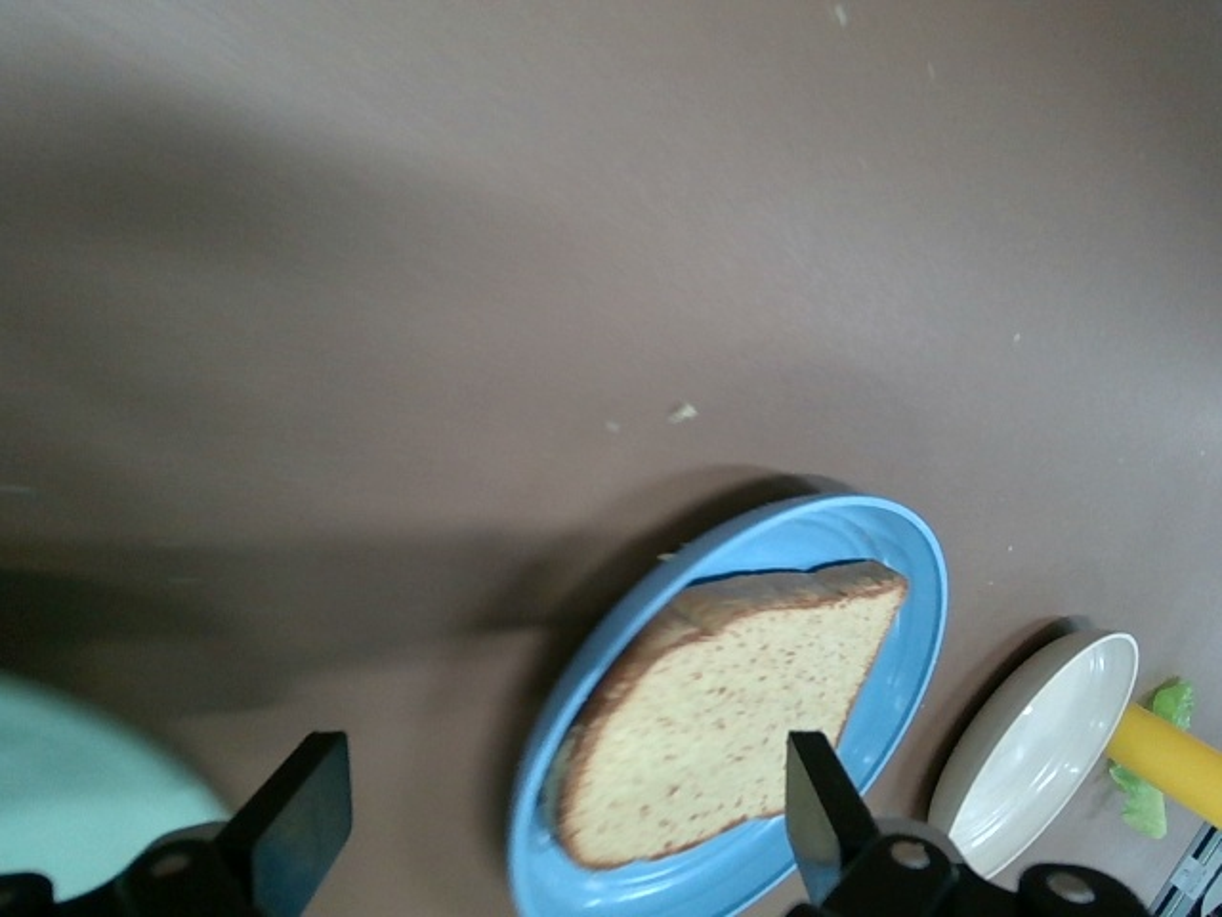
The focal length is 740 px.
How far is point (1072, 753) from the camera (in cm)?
53.1
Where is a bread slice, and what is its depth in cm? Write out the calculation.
Location: (673, 755)
Edge pixels: (595, 869), (830, 568)
Apparent span = √((830 − 595)² + (869 − 568)²) = 382 px
True span ≈ 13.3 cm
Distance = focal length × true span / apparent span = 740 × 13.3 / 382 = 25.8 cm
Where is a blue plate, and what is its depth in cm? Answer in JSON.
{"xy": [711, 879], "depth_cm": 31.0}
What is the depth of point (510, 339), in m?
0.180
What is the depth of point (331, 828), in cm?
14.1
